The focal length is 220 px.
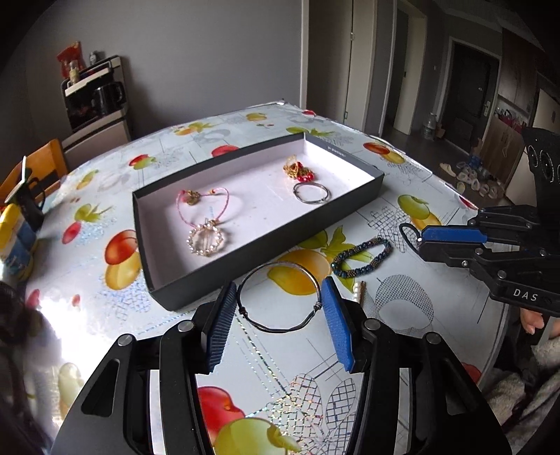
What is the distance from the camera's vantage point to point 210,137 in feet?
1.473

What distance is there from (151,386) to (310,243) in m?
0.212

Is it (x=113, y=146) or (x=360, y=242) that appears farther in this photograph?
(x=113, y=146)

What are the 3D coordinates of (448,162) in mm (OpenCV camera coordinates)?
(2227, -920, 2102)

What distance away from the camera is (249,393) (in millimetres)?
127

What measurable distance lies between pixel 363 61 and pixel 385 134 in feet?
3.799

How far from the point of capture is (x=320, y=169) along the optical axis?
0.330m

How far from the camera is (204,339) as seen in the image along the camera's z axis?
0.072 metres

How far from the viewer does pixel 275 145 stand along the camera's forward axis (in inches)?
13.09

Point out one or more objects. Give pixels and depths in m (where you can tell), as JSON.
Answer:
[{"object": "worktop", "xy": [405, 312], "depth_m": 0.168}, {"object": "thin wire bangle", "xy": [278, 298]}]

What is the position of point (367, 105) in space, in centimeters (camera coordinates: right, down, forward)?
(94.6, -138.0, 192.4)

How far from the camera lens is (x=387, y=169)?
0.345 m

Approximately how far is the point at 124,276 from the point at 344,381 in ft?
0.796

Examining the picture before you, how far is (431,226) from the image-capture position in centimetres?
14.6

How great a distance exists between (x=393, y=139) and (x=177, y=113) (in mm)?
2538

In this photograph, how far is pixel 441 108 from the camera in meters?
2.471

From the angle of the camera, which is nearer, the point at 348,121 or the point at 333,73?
the point at 333,73

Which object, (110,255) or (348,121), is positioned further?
(348,121)
